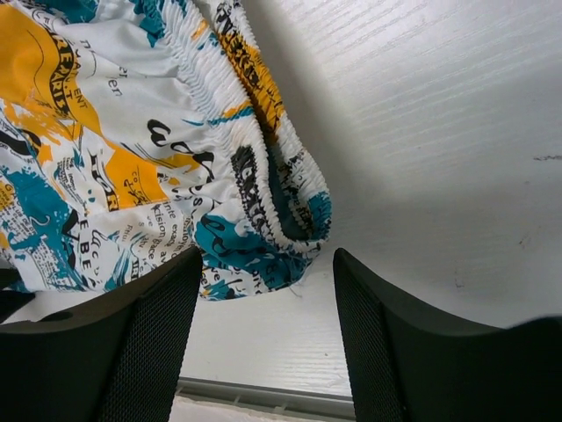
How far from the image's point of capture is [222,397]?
1.137 feet

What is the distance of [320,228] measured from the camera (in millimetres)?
150

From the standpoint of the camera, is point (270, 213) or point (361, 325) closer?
point (361, 325)

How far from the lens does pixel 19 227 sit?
34.6 cm

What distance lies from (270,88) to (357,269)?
86 mm

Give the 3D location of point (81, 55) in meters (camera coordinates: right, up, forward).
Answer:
(-0.107, 0.085, 0.187)

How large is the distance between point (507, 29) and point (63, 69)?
0.21m

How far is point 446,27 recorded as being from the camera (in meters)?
0.13

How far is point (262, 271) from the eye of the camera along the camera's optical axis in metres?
0.18

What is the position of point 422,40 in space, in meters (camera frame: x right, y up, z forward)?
(0.052, 0.066, 0.131)

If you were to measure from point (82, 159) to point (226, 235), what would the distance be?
0.15 metres

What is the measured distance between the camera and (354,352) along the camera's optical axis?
0.378 ft

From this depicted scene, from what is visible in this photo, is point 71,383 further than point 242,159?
No

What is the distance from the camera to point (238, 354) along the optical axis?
28.9cm

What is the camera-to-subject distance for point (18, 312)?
1.585ft

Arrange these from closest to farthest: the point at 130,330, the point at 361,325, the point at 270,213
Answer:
1. the point at 130,330
2. the point at 361,325
3. the point at 270,213

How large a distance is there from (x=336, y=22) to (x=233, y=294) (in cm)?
13.9
